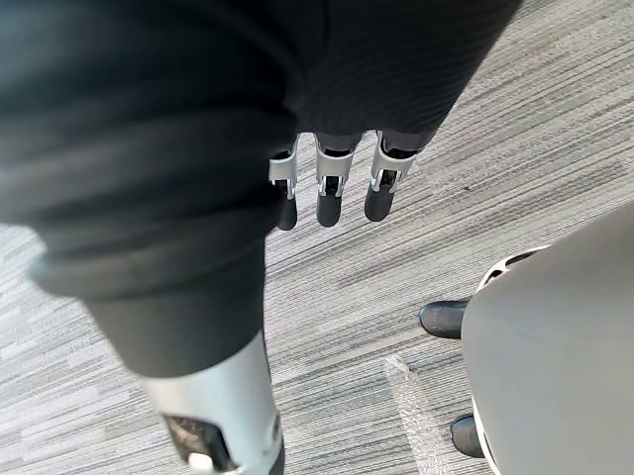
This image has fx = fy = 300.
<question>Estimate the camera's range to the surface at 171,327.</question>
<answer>The surface at 171,327 has a depth from the camera of 2.3 in.</answer>
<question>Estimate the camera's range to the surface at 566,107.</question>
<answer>The surface at 566,107 has a depth from the camera of 20.9 in.</answer>
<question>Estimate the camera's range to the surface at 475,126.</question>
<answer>The surface at 475,126 has a depth from the camera of 22.7 in.</answer>
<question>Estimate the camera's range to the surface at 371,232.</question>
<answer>The surface at 371,232 has a depth from the camera of 24.2 in.</answer>
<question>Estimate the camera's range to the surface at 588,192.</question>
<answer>The surface at 588,192 has a depth from the camera of 19.7 in.</answer>
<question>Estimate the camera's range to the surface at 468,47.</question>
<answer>The surface at 468,47 has a depth from the camera of 2.5 in.</answer>
